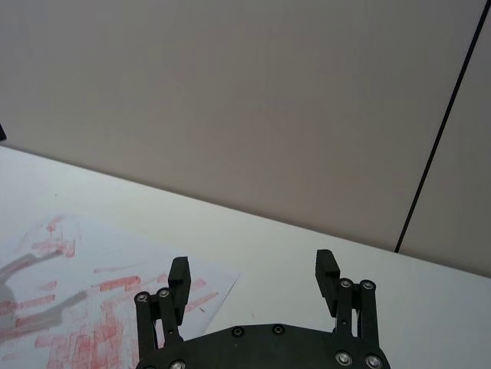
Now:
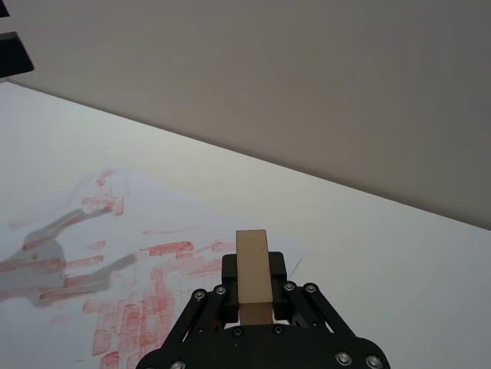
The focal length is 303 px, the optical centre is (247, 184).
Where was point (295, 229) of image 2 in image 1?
[230, 259]
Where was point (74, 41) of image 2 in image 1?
[24, 96]
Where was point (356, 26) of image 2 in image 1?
[270, 94]
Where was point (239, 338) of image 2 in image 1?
on the gripper
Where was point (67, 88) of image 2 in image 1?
[14, 137]
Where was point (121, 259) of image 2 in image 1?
[73, 296]
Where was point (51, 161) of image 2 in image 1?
out of view
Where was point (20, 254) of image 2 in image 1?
out of view
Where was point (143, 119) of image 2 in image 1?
[92, 167]
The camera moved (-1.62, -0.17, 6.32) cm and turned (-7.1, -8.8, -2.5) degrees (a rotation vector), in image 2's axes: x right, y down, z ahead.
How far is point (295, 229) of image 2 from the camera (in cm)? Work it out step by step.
Same point in image 1: (230, 259)
Lens distortion: small
Without the rotation = (230, 259) rotated by (7.1, 8.8, 2.5) degrees = (274, 220)
Disparity in x = 274 - 295 = -21 px
Pixels from centre = 274 - 247 = 27 px
Depth = (focal length * move right - pixels from centre * move ahead) / disparity = (303 * (-1.62) - 27 * 6.32) / (-21) = (-490.86 - 170.64) / (-21) = -661.5 / (-21) = 31.5 cm
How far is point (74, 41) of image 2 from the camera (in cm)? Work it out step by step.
Same point in image 1: (24, 96)
Lens distortion: small
Without the rotation = (24, 96) rotated by (7.1, 8.8, 2.5) degrees = (86, 56)
Disparity in y = 56 - 41 = 15 px
Pixels from centre = 56 - 184 = -128 px
Depth = (focal length * move down - pixels from centre * move ahead) / disparity = (303 * (-0.17) - (-128) * 6.32) / 15 = (-51.51 - (-808.96)) / 15 = 757.45 / 15 = 50.5 cm
